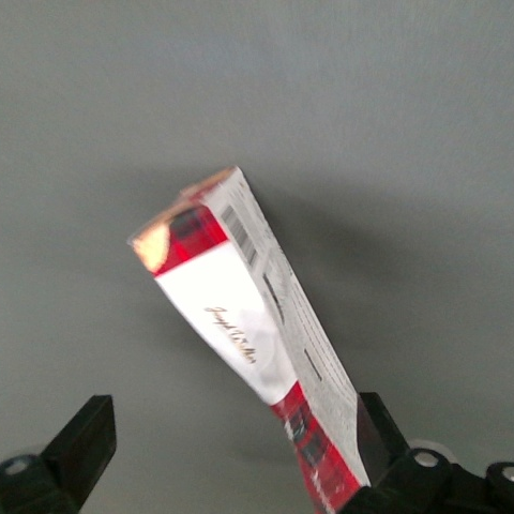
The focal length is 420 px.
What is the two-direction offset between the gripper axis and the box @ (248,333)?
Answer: 0.2 inches to the right, 0.8 inches up
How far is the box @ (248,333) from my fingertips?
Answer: 1.0 inches
